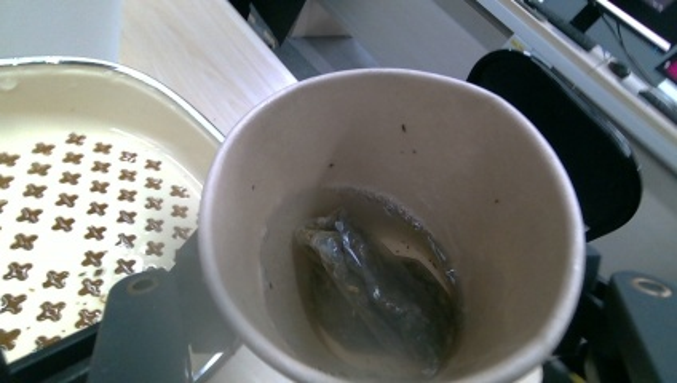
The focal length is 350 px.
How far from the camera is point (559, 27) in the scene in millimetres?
1139

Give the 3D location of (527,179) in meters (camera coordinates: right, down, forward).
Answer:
(0.045, -0.003, 0.081)

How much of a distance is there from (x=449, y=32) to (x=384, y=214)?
1.362m

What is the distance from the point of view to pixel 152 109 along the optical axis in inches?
6.49

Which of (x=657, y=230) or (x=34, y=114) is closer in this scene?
(x=34, y=114)

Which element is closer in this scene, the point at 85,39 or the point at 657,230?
the point at 85,39

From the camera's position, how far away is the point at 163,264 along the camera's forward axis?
141 mm

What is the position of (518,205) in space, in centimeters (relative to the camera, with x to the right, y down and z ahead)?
(4.5, 0.4, 8.5)

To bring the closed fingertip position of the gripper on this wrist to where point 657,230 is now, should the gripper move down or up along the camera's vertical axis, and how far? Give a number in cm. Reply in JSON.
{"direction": "down", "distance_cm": 11.1}

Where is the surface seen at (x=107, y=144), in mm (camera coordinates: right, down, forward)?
(-109, -22, 163)

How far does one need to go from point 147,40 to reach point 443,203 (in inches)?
15.34

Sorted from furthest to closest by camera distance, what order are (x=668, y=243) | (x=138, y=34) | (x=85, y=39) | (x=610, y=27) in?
(x=610, y=27), (x=668, y=243), (x=138, y=34), (x=85, y=39)

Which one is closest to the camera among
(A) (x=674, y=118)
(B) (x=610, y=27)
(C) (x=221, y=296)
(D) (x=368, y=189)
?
(C) (x=221, y=296)

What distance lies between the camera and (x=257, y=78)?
421 millimetres

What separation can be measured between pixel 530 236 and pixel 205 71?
0.390 meters

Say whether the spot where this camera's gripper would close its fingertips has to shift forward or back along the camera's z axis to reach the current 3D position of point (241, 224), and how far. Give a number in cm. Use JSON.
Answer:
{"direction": "back", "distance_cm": 2.7}

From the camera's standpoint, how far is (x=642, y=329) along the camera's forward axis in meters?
0.055

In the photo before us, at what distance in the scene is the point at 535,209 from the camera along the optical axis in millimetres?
79

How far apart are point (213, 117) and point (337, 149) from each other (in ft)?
0.896

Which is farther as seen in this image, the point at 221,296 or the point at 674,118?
the point at 674,118

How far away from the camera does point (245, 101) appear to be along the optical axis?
38.4cm

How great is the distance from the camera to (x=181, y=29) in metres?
0.411

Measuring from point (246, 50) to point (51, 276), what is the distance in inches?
15.29

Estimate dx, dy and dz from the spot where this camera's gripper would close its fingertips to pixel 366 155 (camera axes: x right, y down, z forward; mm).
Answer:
(1, -19, 6)

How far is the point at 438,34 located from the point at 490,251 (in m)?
1.412

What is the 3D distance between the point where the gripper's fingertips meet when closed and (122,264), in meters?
0.098

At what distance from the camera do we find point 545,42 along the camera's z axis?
1.063 m
